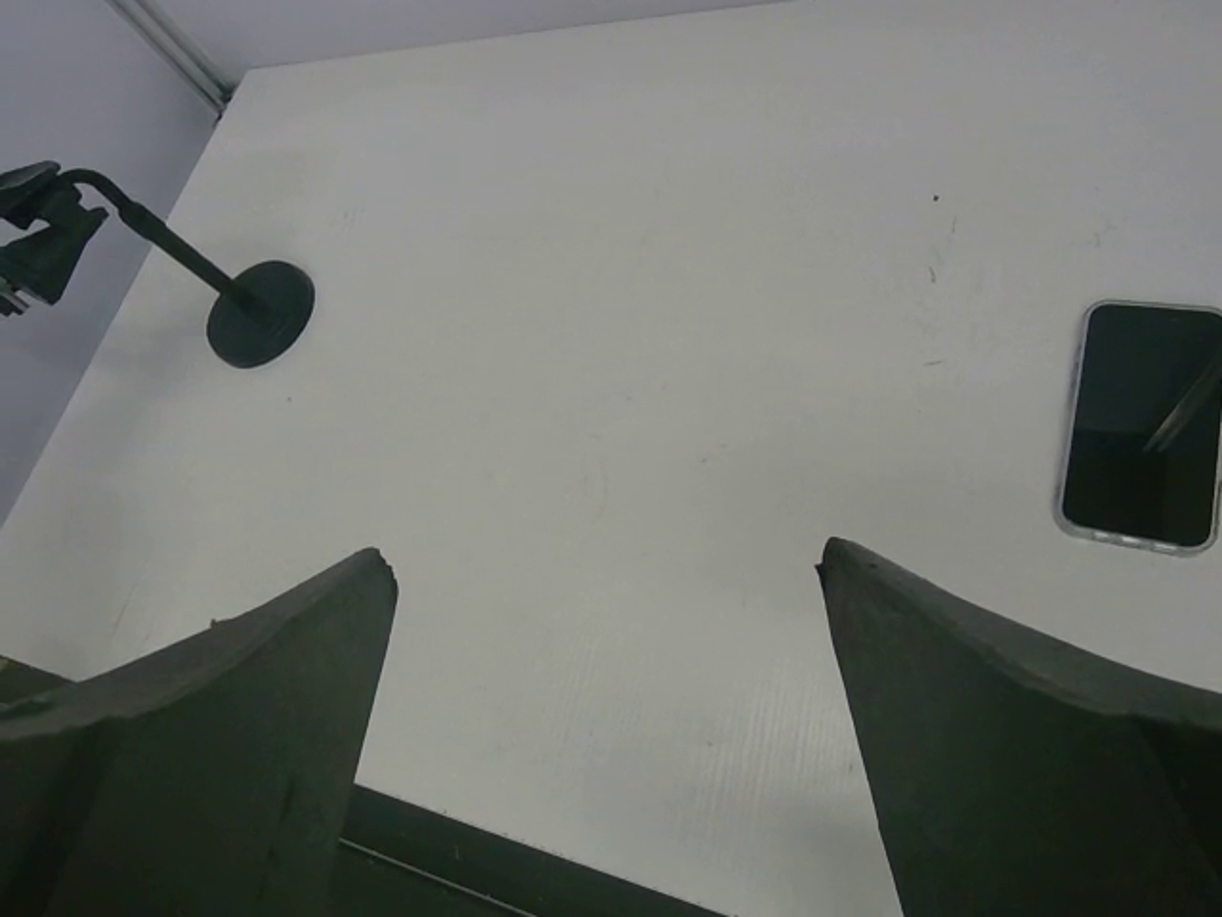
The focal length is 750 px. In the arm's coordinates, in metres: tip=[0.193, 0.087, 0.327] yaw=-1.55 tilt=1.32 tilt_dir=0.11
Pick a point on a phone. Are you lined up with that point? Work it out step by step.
Phone: at (1138, 476)
Where the gripper would land if lowered vertically: (784, 714)
Offset right in the image ≈ 0.203 m
Offset up in the image ≈ 0.117 m
Image right, in the arm's axes = (cos(yaw), sin(yaw)) = (cos(-1.55), sin(-1.55)) = (0.021, -1.000)
Image up, in the arm's axes = (-sin(yaw), cos(yaw)) = (1.000, 0.021)
Move = offset right × image right + offset up × image up = 0.203 × (0.021, -1.000) + 0.117 × (1.000, 0.021) = (0.121, -0.201) m
New position = tip + move = (0.193, 0.087) + (0.121, -0.201) = (0.314, -0.114) m
Length of the move = √(0.121² + (-0.201)²) = 0.235 m
Lined up (within 0.02 m)? 0.235 ≥ 0.02, so no
